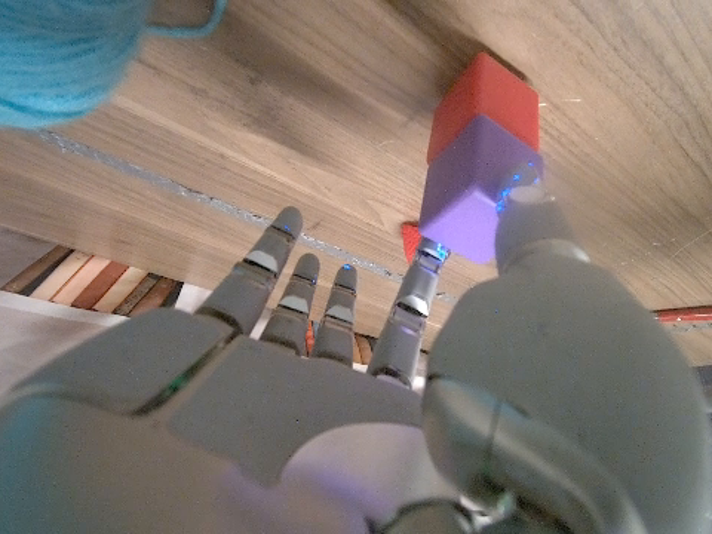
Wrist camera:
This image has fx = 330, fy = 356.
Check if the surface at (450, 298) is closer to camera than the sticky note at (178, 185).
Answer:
not found
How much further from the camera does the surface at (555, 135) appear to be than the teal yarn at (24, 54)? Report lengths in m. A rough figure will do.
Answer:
0.09
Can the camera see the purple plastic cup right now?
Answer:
no
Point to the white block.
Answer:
not in this picture
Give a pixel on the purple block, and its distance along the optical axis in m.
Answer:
(479, 175), 0.12 metres
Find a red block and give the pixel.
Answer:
(485, 101)
